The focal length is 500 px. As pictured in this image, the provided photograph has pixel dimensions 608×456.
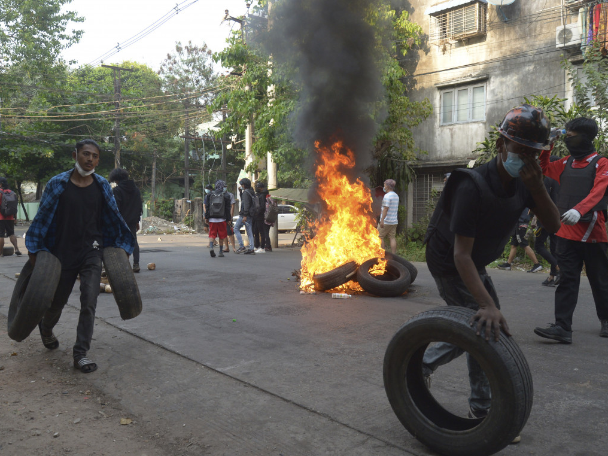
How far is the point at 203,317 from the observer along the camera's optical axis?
5639 mm

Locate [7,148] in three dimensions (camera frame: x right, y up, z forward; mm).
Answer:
(-16625, 4480, 28422)

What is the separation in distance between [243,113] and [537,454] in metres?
13.0

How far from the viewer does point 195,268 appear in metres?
10.1

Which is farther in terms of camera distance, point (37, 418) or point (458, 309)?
point (37, 418)

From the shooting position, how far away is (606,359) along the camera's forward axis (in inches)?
162

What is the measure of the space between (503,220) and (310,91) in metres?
7.47

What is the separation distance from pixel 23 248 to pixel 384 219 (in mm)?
11122

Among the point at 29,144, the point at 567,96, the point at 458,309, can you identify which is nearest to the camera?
the point at 458,309

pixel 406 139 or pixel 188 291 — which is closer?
pixel 188 291

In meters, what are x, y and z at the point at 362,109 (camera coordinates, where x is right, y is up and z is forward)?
(1.18, 2.40, 10.15)

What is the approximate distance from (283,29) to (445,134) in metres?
7.71

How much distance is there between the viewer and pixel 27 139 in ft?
98.1

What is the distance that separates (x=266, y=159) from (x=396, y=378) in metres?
15.1

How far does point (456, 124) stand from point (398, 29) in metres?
3.43

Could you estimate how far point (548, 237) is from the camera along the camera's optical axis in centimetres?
997

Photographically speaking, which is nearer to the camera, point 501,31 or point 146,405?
point 146,405

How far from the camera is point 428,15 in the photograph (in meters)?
16.0

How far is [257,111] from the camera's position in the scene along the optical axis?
46.8ft

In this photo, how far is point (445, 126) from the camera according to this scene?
15.8 meters

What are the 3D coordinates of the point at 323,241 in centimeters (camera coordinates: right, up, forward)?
(31, -21, 799)

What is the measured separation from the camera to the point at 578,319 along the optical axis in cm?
567

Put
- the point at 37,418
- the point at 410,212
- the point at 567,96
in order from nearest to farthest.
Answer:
the point at 37,418, the point at 567,96, the point at 410,212
